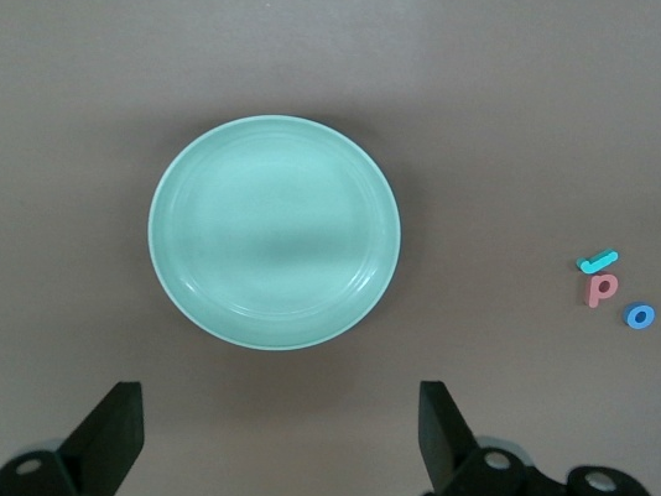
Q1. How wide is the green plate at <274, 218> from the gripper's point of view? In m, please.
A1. 0.196 meters

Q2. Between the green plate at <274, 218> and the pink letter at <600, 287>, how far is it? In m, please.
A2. 0.299 meters

